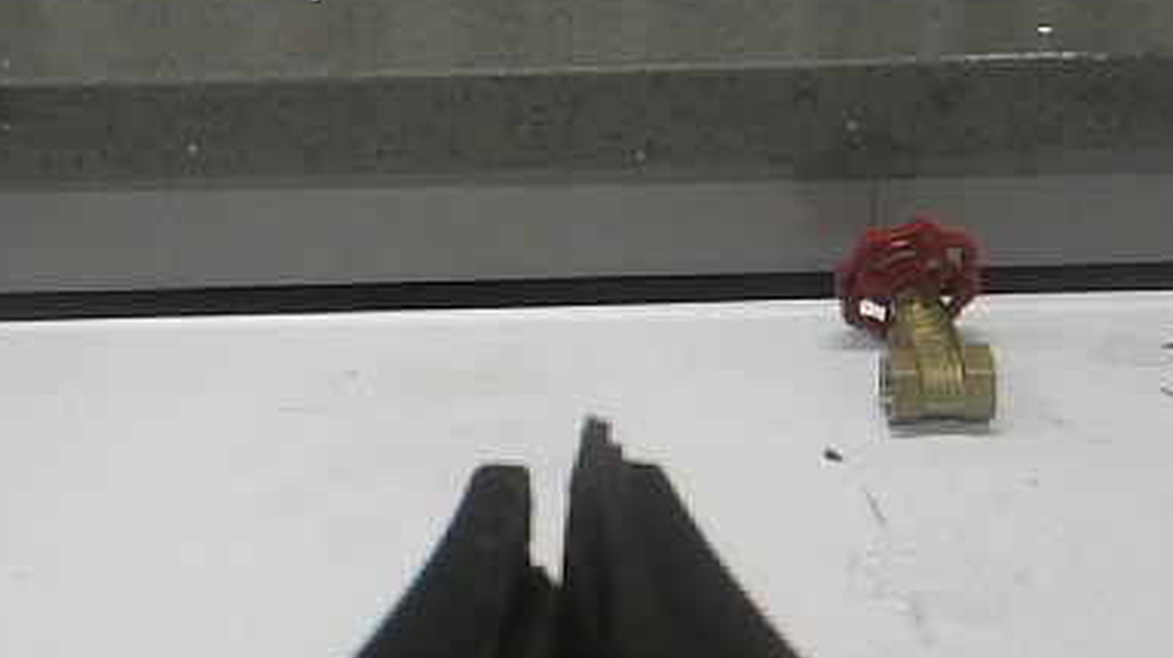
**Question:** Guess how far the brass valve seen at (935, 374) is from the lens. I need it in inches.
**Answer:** Roughly 19.0 inches from the viewpoint.

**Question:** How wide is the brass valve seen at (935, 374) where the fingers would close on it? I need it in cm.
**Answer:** Looks like 3.2 centimeters.

